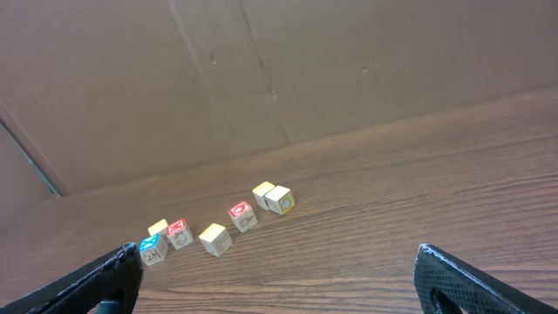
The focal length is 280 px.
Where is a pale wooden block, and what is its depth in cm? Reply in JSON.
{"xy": [215, 239], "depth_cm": 38.8}
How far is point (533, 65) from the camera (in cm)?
49.1
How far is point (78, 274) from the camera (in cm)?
6.9
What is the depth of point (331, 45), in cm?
54.6
